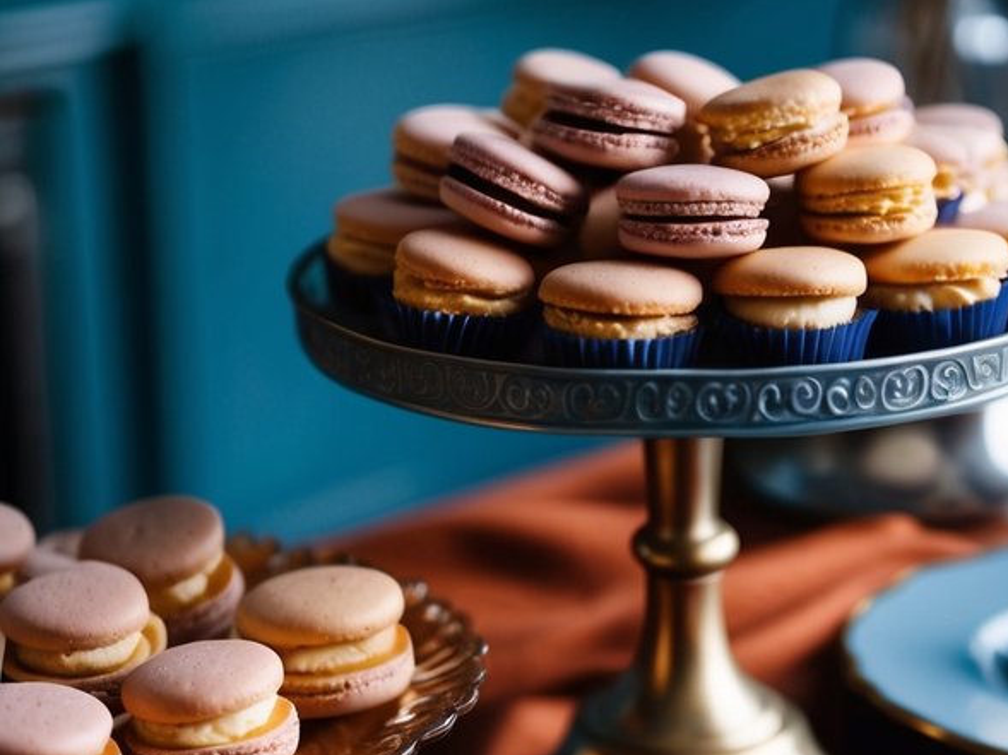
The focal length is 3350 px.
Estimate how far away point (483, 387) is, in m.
0.97
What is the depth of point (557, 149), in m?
1.01
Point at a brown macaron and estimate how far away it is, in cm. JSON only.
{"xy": [209, 716], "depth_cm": 91.1}
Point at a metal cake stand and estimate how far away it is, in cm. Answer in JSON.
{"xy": [683, 677], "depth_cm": 108.0}
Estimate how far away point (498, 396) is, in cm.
96.8
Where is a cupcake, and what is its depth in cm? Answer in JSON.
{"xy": [620, 314], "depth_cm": 96.1}
